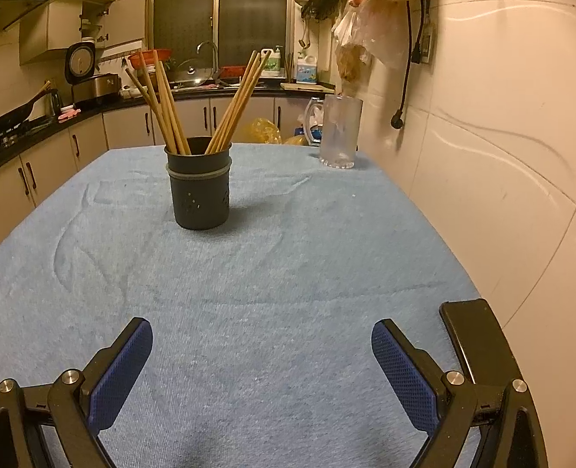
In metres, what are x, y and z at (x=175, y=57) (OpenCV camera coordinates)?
(-0.842, -1.414, 1.625)

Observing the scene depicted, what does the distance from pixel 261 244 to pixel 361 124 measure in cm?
91.9

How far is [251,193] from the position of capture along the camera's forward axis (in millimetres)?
415

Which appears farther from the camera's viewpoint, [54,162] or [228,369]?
[54,162]

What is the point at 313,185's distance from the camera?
0.458 meters

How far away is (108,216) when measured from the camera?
330 mm

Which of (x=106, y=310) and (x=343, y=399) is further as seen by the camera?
(x=106, y=310)

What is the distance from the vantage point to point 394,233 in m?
0.359

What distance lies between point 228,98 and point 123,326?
1446mm

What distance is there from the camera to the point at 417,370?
0.071 m

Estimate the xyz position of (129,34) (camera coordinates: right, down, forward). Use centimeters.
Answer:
(-117.2, -158.3, 135.8)

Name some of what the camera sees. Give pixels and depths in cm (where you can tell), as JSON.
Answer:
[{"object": "dark holder", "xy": [199, 191], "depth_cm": 29.3}, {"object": "wooden chopsticks", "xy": [167, 104], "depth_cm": 27.7}, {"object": "clear pitcher", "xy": [338, 132]}]

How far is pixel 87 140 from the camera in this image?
3.789ft

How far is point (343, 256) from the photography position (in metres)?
0.306

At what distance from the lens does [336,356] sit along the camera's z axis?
19.8 cm

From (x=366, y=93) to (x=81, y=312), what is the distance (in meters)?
1.100

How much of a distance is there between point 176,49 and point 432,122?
1981 millimetres

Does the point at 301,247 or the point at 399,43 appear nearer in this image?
the point at 301,247
